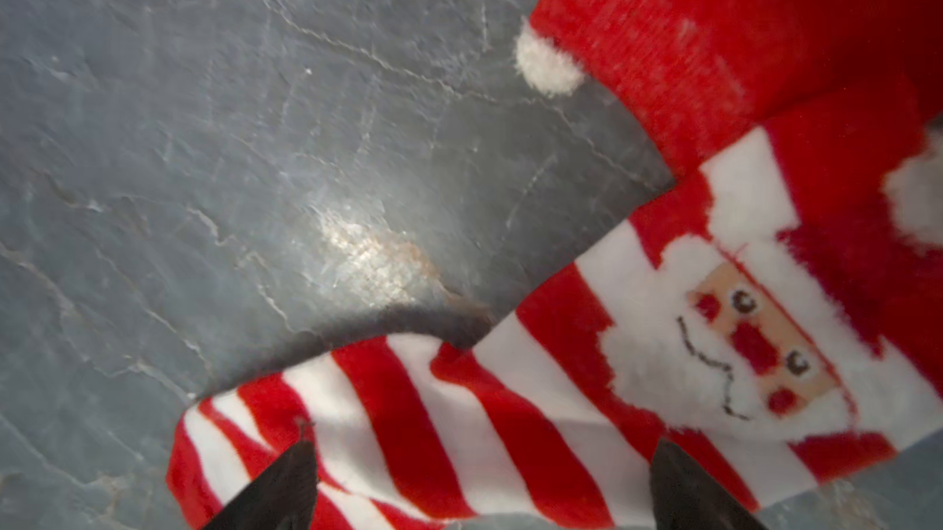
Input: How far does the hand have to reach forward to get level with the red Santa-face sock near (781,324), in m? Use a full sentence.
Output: The remaining forward travel before the fingers are even with the red Santa-face sock near (781,324) is 0.008 metres.
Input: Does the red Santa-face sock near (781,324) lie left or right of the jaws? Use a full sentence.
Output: For alignment with the red Santa-face sock near (781,324), the direction of travel is right.
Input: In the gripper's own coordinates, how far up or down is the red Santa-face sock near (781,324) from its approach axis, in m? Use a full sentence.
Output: In gripper coordinates, the vertical correction needed to align with the red Santa-face sock near (781,324) is 0.035 metres up.
